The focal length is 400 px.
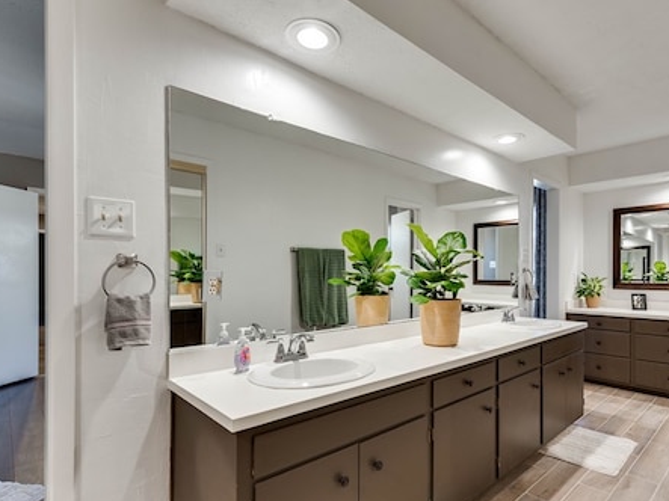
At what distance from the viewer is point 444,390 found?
163 cm

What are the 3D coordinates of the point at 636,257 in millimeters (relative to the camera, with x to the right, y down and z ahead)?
(3255, 71, 3856)

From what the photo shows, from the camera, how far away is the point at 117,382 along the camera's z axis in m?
1.42

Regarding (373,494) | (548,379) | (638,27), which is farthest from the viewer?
(548,379)

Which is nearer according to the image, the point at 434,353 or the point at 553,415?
the point at 434,353

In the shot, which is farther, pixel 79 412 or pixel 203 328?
pixel 203 328

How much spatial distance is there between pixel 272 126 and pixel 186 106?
1.18 feet

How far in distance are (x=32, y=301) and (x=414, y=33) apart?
4540 millimetres

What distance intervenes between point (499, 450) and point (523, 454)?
32 centimetres

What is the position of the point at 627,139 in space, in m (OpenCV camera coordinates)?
(2.76, -1.05, 3.45)

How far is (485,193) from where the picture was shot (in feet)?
9.63

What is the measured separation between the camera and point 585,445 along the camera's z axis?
7.72 feet

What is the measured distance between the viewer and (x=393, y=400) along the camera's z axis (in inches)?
56.3

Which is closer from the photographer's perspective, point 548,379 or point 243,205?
point 243,205

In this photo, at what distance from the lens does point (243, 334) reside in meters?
1.70

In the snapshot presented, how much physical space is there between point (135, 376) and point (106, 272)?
367 mm

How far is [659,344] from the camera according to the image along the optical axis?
3.21 metres

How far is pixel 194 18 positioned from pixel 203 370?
134 centimetres

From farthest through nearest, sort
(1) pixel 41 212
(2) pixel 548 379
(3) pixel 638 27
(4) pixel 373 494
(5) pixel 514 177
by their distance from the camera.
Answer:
(1) pixel 41 212 → (5) pixel 514 177 → (2) pixel 548 379 → (3) pixel 638 27 → (4) pixel 373 494

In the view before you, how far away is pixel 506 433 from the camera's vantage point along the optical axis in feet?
6.45

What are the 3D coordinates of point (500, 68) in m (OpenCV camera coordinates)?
(0.94, -1.01, 2.17)

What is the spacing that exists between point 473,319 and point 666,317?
198cm

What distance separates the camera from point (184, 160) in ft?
5.36
